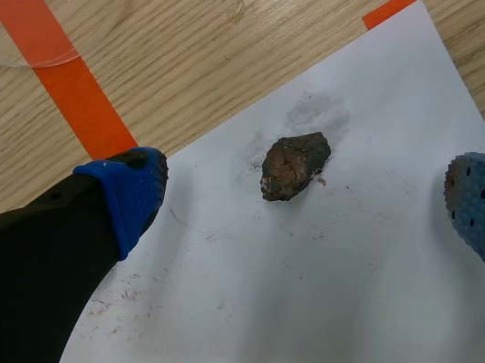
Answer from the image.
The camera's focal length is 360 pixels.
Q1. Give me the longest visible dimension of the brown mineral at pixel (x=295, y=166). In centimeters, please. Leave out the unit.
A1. 3

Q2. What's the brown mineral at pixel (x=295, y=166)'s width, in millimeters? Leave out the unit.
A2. 17

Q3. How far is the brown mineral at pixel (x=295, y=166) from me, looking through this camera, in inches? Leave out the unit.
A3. 5

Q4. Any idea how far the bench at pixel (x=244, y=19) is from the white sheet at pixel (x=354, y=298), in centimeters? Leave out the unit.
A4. 12

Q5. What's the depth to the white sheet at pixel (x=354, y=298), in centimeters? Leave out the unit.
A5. 14

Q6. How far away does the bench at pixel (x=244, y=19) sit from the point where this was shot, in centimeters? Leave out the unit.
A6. 13

